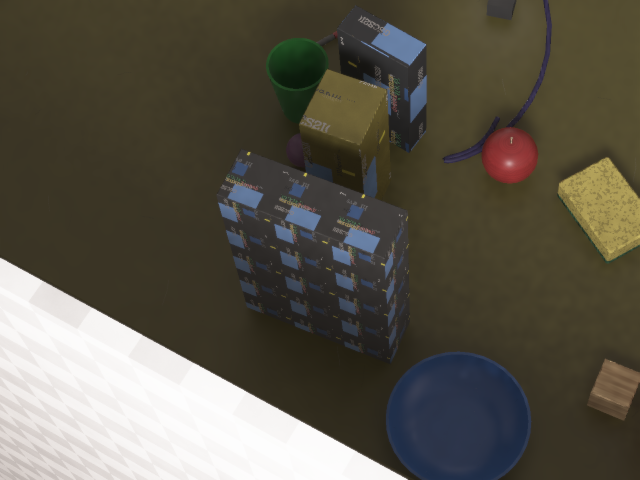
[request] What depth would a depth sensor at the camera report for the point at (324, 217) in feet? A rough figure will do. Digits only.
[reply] 4
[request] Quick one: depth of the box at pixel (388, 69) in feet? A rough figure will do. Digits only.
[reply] 5
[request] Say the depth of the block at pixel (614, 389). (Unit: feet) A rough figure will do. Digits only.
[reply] 5
